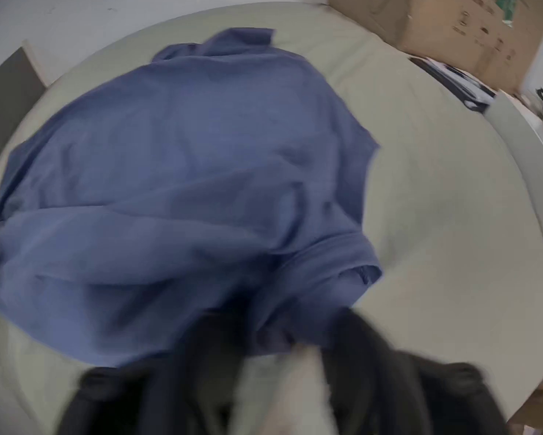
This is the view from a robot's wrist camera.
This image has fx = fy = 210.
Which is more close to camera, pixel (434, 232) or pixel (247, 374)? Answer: pixel (247, 374)
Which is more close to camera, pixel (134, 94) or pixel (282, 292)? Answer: pixel (282, 292)
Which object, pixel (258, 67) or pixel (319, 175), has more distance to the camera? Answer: pixel (258, 67)
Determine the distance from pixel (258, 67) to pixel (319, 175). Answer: approx. 14.1 cm
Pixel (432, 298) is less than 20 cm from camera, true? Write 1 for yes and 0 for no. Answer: 1
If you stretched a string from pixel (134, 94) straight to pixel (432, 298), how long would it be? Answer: approx. 30.8 cm
